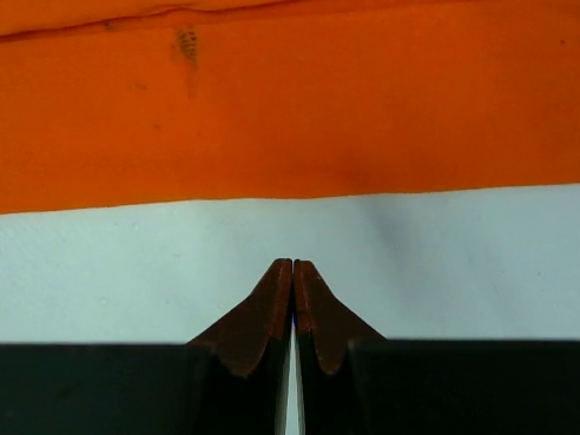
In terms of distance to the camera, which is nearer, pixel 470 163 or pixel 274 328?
pixel 274 328

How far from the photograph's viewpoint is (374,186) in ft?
0.73

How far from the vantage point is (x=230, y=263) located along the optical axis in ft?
0.80

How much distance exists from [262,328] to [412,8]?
0.530 ft

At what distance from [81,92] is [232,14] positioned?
77 millimetres

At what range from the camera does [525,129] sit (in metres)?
0.21

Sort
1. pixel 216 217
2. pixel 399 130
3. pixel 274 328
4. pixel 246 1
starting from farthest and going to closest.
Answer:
pixel 216 217 → pixel 399 130 → pixel 246 1 → pixel 274 328

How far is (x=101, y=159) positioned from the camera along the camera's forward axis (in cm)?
21.8

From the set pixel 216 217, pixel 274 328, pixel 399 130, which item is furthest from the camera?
pixel 216 217

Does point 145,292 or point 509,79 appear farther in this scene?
point 145,292

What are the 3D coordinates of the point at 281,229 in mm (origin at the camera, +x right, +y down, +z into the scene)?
(-4, 6, 237)

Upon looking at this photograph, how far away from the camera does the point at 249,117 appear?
0.692 ft

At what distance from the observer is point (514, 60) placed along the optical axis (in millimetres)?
199

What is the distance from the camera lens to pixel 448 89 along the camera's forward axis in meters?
0.20

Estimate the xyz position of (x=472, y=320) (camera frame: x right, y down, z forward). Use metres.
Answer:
(0.101, 0.056, 0.257)

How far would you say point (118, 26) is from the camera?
199mm

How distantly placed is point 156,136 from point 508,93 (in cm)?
16.1

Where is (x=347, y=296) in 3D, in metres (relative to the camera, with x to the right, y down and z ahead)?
(0.031, 0.042, 0.251)

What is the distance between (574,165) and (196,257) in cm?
19.2

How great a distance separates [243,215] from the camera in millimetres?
234

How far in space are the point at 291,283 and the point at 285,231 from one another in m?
0.12

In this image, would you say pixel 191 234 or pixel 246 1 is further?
pixel 191 234

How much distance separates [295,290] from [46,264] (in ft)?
0.60
